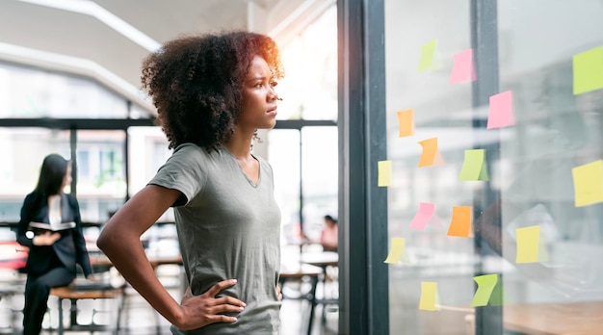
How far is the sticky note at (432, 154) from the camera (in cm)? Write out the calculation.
Endpoints: (431, 137), (431, 166)
Actual size ~ 8.6 cm
Size in pixels = 166 - 137 = 29 px
Focal length ~ 660 px
Depth = focal length * actual size / size in pixels = 660 * 8.6 / 29 = 195.7 cm
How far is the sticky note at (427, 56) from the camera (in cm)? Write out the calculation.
Endpoints: (432, 39), (432, 70)
Actual size ~ 9.2 cm
Size in pixels = 70 - 39 = 31 px
Depth = focal length * actual size / size in pixels = 660 * 9.2 / 31 = 195.9 cm
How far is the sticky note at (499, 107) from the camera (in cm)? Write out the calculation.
Endpoints: (501, 92), (501, 128)
Actual size ~ 8.4 cm
Size in pixels = 128 - 92 = 36 px
Depth = focal length * actual size / size in pixels = 660 * 8.4 / 36 = 154.0 cm
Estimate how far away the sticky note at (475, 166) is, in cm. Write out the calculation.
Endpoints: (473, 149), (473, 180)
Actual size ~ 8.2 cm
Size in pixels = 180 - 149 = 31 px
Depth = focal length * actual size / size in pixels = 660 * 8.2 / 31 = 174.6 cm
